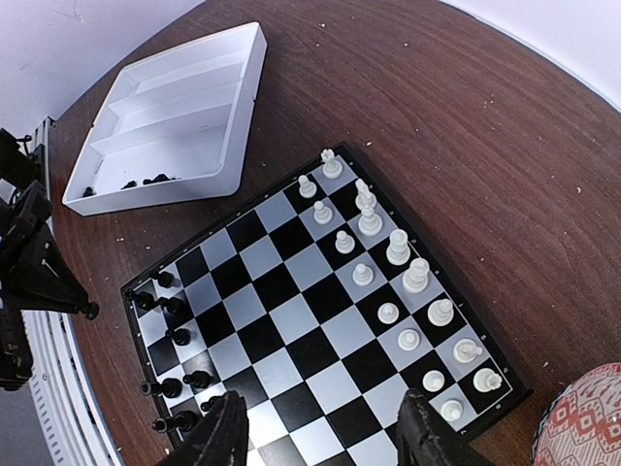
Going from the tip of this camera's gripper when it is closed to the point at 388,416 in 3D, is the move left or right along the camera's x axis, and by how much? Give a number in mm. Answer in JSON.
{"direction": "right", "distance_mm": 52}

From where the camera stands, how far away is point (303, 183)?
283mm

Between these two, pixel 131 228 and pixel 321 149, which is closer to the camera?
pixel 321 149

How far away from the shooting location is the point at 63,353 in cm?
31.2

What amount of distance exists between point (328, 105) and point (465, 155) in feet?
0.54

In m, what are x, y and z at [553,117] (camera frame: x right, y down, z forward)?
(0.270, -0.128, 0.291)

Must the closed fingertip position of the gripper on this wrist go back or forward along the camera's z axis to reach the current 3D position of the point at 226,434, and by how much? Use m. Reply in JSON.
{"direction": "back", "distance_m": 0.017}

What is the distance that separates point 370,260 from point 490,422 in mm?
161

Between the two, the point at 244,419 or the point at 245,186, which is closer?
the point at 244,419

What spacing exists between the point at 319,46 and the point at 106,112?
0.35 metres

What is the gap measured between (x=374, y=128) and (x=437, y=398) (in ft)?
0.86

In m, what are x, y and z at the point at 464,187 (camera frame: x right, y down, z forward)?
(0.138, -0.040, 0.284)

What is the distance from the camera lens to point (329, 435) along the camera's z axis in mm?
213

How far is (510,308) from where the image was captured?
0.766 ft

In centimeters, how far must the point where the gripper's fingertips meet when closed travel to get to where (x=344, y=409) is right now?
15.0

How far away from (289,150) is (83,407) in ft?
1.26

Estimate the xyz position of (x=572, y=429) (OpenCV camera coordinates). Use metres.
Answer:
(0.162, 0.125, 0.136)

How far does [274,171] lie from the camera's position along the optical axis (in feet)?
1.11

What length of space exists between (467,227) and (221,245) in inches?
8.80

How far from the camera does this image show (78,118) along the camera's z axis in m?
0.52

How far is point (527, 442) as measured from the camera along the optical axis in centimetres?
18.6

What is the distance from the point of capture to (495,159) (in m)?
0.29

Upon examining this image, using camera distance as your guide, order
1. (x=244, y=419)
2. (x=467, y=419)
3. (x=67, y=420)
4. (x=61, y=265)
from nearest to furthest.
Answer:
(x=244, y=419) → (x=467, y=419) → (x=61, y=265) → (x=67, y=420)

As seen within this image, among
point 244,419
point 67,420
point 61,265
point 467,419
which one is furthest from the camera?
point 67,420

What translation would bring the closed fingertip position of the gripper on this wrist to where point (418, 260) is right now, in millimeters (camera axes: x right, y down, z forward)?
(67, -35, 119)

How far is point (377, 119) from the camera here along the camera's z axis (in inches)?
13.27
